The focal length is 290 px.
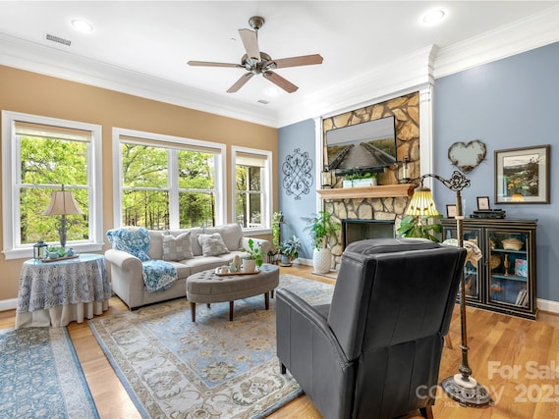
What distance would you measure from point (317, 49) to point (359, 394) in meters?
3.80

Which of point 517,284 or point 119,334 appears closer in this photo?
point 119,334

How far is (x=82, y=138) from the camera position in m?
3.87

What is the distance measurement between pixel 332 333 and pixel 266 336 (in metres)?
1.41

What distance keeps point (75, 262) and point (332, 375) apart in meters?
2.87

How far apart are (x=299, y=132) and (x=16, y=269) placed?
4932 mm

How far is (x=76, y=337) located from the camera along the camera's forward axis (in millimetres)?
2689

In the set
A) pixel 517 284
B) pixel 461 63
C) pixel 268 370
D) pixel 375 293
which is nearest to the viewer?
pixel 375 293

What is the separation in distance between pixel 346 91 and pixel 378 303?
440 centimetres

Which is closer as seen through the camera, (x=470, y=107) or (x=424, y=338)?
(x=424, y=338)

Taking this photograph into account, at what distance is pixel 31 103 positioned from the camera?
11.5ft

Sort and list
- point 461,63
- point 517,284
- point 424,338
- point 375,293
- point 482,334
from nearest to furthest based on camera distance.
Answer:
point 375,293 < point 424,338 < point 482,334 < point 517,284 < point 461,63

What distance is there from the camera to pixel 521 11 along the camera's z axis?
311 cm

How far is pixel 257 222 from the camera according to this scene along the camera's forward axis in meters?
6.20

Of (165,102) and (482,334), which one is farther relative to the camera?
(165,102)

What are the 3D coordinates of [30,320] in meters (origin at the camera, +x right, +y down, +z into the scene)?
(-2.49, 1.11, 2.87)

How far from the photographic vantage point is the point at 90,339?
265 centimetres

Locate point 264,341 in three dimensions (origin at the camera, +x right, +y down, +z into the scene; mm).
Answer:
(-132, 1175, 2566)

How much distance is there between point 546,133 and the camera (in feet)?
10.6

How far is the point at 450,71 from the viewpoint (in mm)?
3880

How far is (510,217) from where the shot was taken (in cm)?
343

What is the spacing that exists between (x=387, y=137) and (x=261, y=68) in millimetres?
2335

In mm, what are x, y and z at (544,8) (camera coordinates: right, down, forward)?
(2759, -2095, 3062)
